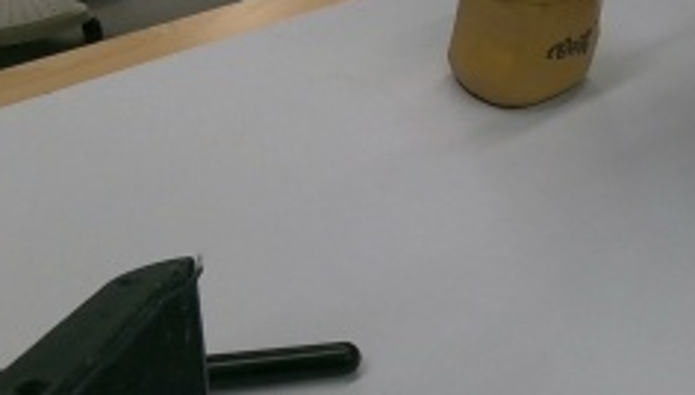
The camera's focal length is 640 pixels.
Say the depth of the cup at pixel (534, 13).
About 322 millimeters

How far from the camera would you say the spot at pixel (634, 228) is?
About 276 millimeters

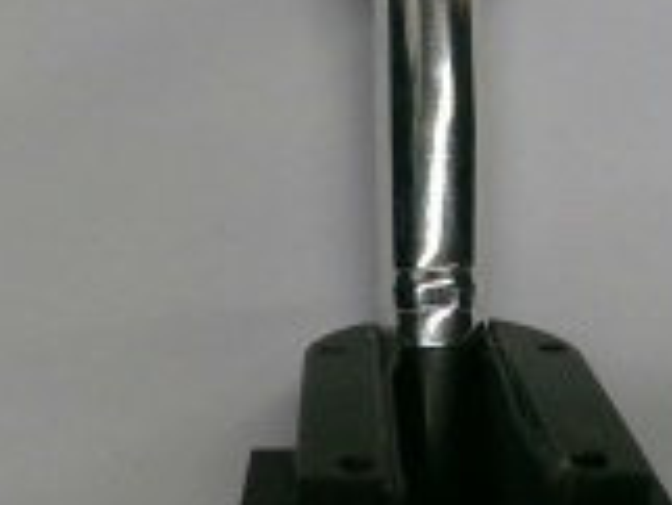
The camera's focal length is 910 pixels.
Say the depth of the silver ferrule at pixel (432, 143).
About 93 millimeters

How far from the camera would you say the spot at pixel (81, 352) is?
About 111 millimeters

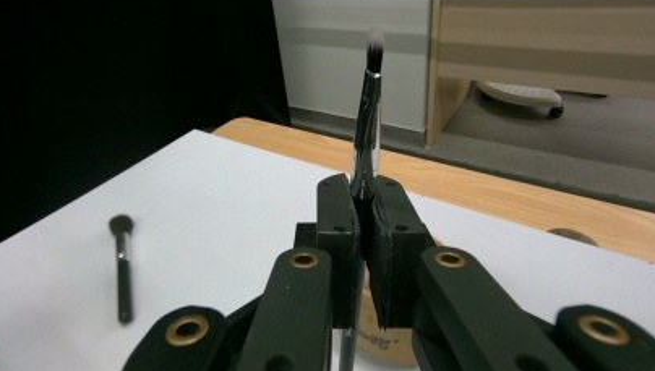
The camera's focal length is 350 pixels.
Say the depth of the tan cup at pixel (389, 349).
About 235 millimeters

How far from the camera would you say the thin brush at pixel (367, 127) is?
About 94 millimeters

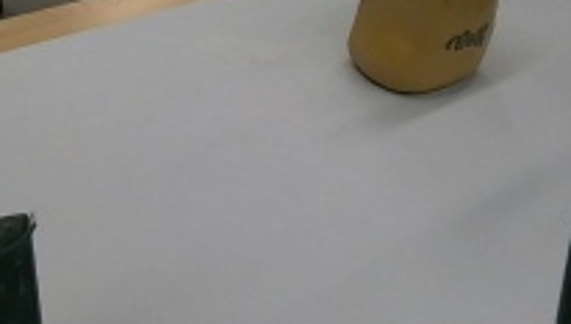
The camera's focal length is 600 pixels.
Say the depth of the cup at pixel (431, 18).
About 336 millimeters

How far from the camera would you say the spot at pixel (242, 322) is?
About 227 millimeters

